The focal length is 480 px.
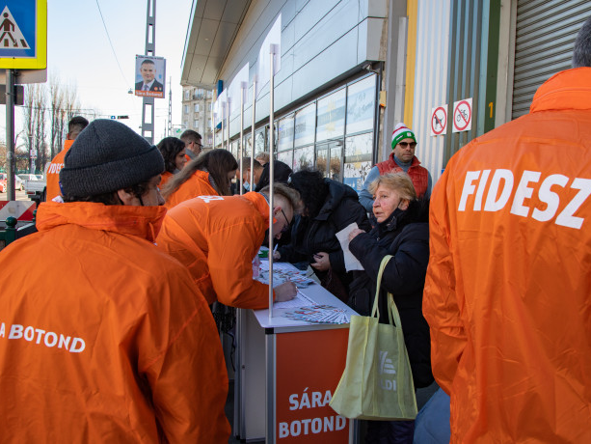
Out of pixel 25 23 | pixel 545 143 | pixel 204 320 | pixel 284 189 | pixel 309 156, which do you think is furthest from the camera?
pixel 309 156

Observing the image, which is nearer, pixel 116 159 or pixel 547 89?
pixel 547 89

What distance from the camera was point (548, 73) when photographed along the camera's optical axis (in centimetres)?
407

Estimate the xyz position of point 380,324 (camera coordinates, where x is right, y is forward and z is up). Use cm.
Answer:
(40, 224, -48)

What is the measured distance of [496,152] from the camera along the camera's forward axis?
1.11 metres

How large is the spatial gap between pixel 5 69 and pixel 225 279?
12.2ft

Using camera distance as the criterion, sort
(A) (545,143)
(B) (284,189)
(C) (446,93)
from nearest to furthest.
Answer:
(A) (545,143)
(B) (284,189)
(C) (446,93)

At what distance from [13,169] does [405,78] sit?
4524 mm

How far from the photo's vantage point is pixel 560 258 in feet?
3.17

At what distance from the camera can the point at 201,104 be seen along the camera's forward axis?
3050 inches

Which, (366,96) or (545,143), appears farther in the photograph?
(366,96)

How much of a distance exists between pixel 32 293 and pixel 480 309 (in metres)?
1.07

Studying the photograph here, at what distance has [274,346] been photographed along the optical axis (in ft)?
7.70

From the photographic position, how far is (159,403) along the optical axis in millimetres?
1230

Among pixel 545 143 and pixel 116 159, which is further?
pixel 116 159

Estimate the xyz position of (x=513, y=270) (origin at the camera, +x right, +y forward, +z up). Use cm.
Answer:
(48, 105, -11)

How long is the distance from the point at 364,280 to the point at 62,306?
1943mm

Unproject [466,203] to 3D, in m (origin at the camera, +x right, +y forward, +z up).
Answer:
(0.42, 1.16, 0.05)

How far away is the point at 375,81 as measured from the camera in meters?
6.35

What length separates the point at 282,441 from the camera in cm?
242

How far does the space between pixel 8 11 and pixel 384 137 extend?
4.24 metres

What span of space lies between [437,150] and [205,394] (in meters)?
4.63

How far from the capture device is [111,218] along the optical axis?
1256 millimetres
